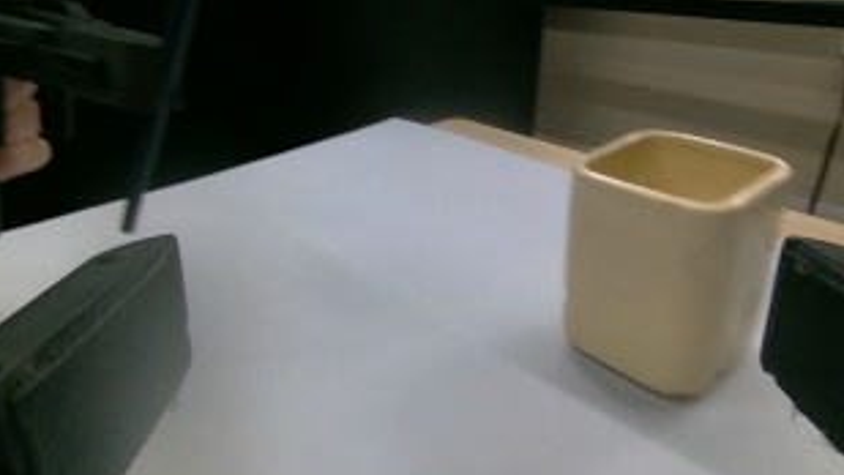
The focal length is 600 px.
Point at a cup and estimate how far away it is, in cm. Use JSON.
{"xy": [692, 279], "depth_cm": 25.9}
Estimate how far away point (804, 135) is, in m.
1.352
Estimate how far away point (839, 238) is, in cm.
46.4
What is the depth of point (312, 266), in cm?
43.4
